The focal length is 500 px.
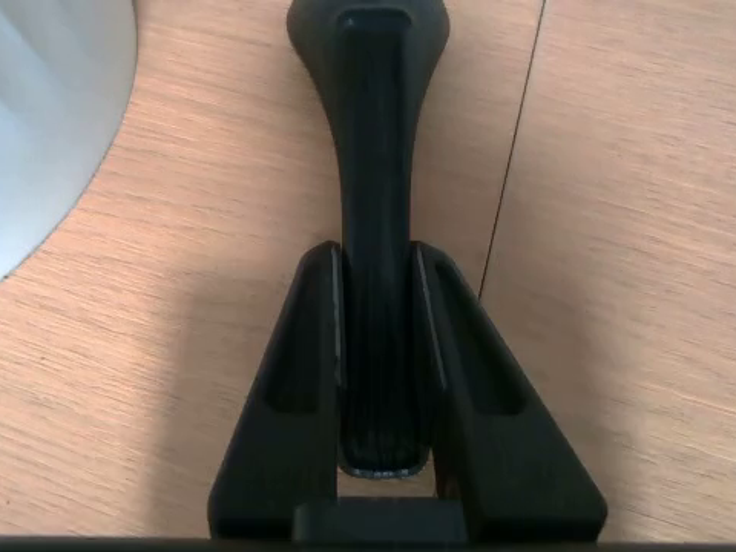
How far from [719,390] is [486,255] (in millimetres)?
56

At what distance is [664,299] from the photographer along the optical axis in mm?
116

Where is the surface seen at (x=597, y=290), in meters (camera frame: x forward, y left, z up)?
(0.116, -0.051, -0.003)

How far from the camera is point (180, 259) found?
115 mm

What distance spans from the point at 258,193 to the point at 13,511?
0.086 metres

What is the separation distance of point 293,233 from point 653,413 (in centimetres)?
8.7

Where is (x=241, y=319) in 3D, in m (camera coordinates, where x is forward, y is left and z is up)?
(0.111, 0.028, -0.010)

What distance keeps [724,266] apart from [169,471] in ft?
0.431

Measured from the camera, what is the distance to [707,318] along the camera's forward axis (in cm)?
11.5

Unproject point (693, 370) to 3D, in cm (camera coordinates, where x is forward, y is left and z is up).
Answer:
(11.2, -7.0, -2.0)

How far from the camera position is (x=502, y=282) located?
0.383 ft

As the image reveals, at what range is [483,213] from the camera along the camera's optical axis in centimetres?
12.2

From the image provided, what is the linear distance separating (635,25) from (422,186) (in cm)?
7.9

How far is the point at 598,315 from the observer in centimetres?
11.4

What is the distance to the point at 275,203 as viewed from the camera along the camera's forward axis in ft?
0.391

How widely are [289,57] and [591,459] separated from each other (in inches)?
4.66

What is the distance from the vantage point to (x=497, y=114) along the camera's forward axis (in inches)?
5.11

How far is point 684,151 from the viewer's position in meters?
0.129
